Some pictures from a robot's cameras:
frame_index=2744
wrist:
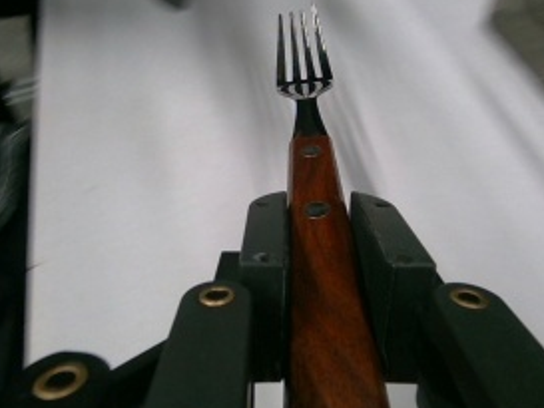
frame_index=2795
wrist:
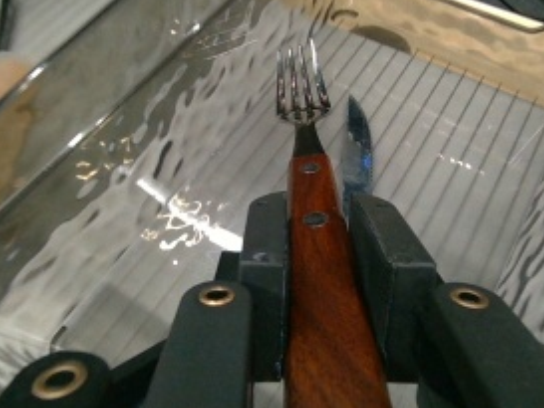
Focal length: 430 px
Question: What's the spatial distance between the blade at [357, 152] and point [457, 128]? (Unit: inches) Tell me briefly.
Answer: approx 2 inches

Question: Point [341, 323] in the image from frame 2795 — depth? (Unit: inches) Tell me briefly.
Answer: Around 3 inches.

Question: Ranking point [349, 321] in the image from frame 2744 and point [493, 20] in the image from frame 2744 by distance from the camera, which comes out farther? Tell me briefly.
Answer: point [493, 20] in the image from frame 2744

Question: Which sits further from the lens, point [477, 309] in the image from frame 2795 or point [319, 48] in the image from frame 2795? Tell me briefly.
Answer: I think point [319, 48] in the image from frame 2795.

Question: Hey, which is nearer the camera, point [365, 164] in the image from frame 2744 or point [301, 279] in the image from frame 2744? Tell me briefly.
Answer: Point [301, 279] in the image from frame 2744 is closest.

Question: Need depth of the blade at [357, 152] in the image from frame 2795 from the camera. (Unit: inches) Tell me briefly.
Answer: Maybe 9 inches.

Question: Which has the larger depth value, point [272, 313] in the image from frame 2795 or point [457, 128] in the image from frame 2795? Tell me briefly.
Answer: Looks like point [457, 128] in the image from frame 2795.

